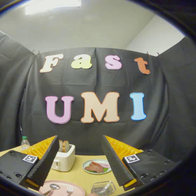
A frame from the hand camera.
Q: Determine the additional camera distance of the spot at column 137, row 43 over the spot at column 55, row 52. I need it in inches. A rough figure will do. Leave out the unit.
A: 13
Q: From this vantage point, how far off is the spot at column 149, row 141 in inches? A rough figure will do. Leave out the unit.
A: 28
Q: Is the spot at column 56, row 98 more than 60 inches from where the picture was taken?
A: No
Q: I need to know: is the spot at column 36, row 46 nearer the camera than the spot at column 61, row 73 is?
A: No
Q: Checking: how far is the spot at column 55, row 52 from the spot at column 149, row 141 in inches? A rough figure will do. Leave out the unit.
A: 63
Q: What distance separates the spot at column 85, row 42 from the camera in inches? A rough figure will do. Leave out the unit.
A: 58
